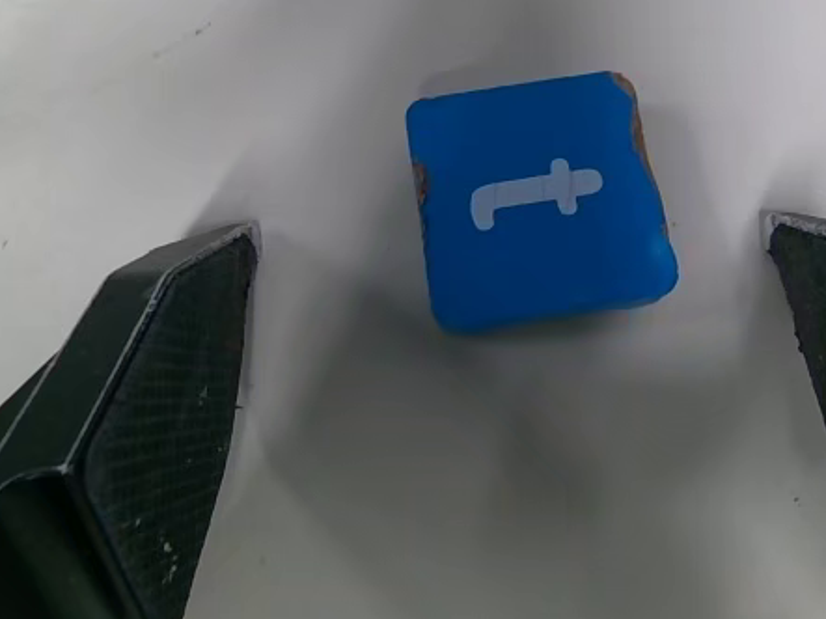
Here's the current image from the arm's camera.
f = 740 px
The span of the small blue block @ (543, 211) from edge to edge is 3 centimetres.
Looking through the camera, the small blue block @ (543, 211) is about 9 centimetres away.
